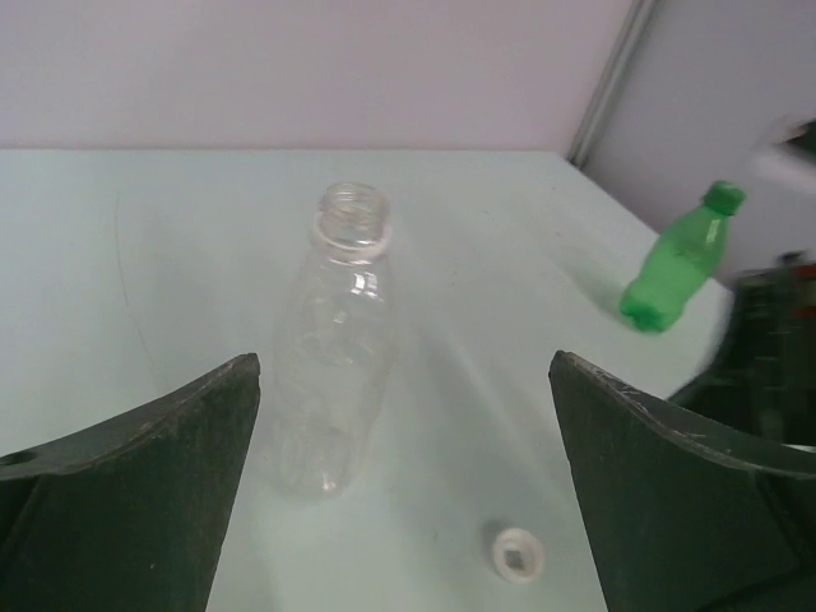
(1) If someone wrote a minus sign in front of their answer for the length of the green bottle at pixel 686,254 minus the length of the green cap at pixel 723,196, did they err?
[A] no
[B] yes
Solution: B
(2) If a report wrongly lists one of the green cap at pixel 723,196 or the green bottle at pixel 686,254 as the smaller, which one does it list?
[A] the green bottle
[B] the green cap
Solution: A
